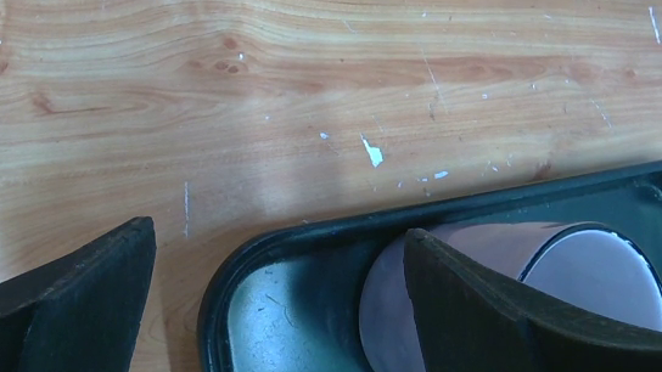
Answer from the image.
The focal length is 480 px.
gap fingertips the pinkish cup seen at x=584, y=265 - 124 mm
